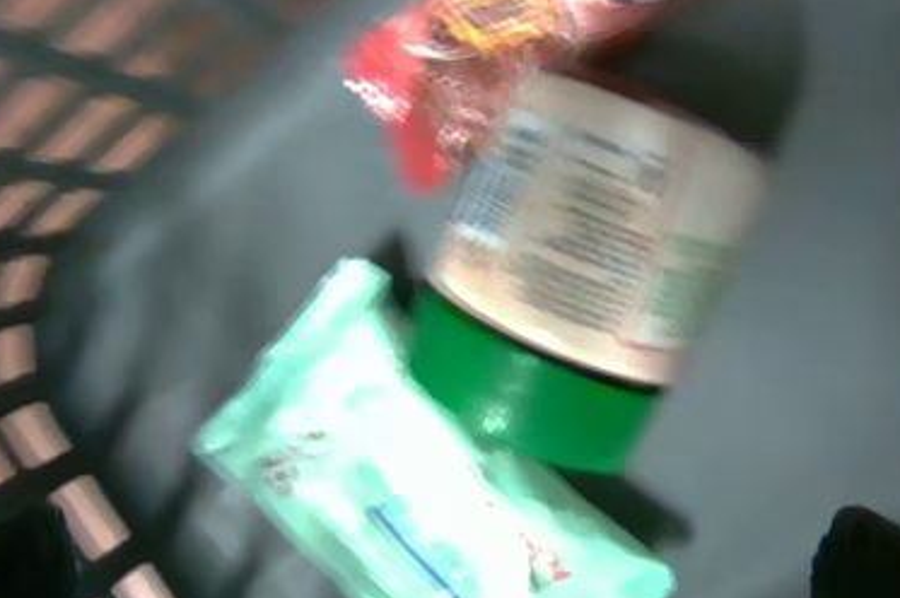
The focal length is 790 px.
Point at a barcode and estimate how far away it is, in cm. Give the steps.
Position in the image: (505, 167)
Edge pixels: (473, 237), (526, 113)
Apparent size = sqrt((526 - 473)^2 + (237 - 113)^2) = 135 px
Physical size: about 3.0 cm
Distance = focal length * physical size / apparent size = 790 * 3.0 / 135 = 17.6 cm
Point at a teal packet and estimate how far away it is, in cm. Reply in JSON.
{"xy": [493, 575], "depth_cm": 21.5}
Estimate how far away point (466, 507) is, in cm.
21.7
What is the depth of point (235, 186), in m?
0.255
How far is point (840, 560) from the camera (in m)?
0.088
